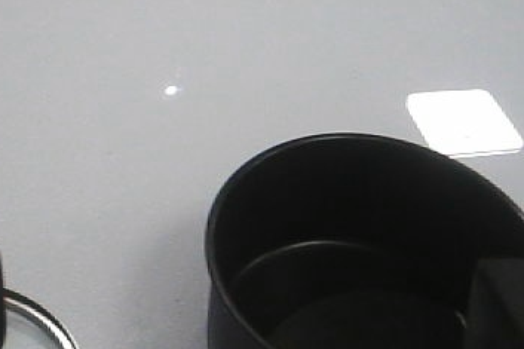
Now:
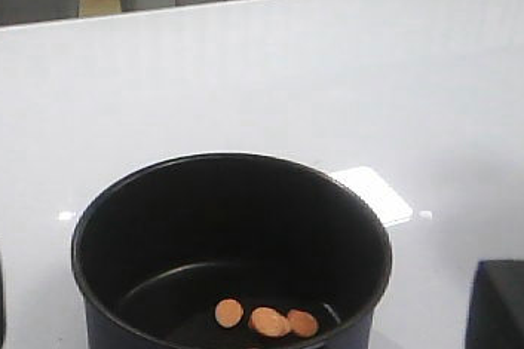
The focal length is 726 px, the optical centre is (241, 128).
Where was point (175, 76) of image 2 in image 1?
[321, 7]
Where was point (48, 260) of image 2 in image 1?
[173, 207]
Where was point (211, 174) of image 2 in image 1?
[358, 157]
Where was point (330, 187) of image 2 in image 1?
[493, 200]
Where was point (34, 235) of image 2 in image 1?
[162, 175]
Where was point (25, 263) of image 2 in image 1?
[151, 206]
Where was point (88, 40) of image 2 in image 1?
out of view
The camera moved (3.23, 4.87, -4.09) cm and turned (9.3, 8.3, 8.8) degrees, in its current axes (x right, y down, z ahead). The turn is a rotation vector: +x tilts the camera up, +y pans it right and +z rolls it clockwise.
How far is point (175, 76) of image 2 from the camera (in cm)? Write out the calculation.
Match in image 1: (321, 7)
Lens distortion: small
Without the rotation = (321, 7) rotated by (-9.3, -8.3, -8.8) degrees = (205, 123)
Parallax in y = 123 - 76 = 47 px
Pixels from centre = 123 - 128 = -5 px
Depth = (focal length * move down - pixels from centre * move ahead) / parallax = (726 * 4.87 - (-5) * (-4.09)) / 47 = (3535.62 - 20.45) / 47 = 3515.17 / 47 = 74.8 cm
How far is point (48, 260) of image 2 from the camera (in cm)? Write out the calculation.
Match in image 1: (173, 207)
Lens distortion: small
Without the rotation = (173, 207) rotated by (-9.3, -8.3, -8.8) degrees = (84, 351)
Parallax in y = 351 - 260 = 91 px
Pixels from centre = 351 - 128 = 223 px
Depth = (focal length * move down - pixels from centre * move ahead) / parallax = (726 * 4.87 - 223 * (-4.09)) / 91 = (3535.62 - (-912.07)) / 91 = 4447.69 / 91 = 48.9 cm
